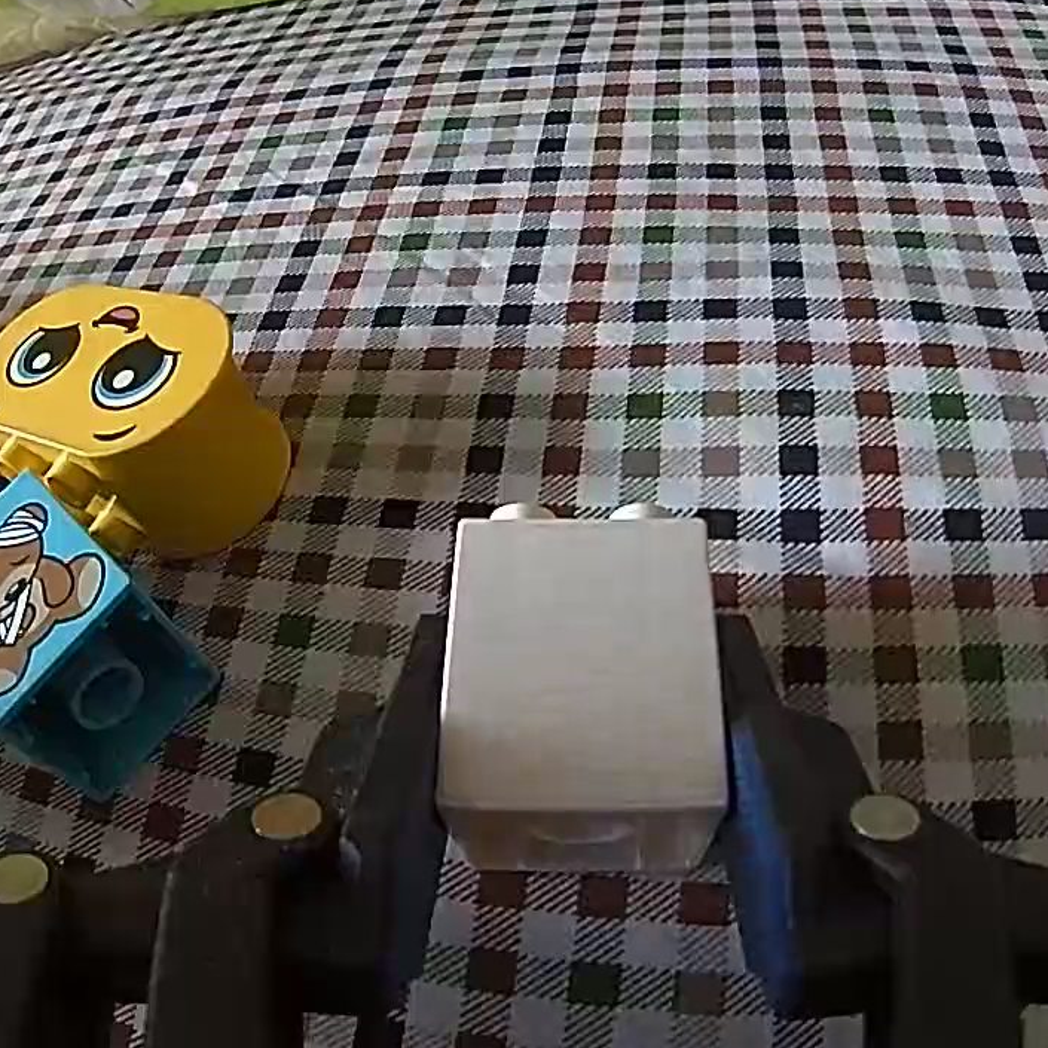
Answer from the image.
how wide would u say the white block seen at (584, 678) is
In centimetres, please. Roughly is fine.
Around 3 centimetres

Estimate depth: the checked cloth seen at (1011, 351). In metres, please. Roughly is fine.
Around 0.16 metres

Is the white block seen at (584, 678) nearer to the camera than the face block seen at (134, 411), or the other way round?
The white block

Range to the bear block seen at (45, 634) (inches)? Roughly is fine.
Around 4 inches

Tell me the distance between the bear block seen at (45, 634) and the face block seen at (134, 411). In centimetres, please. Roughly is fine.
Around 4 centimetres

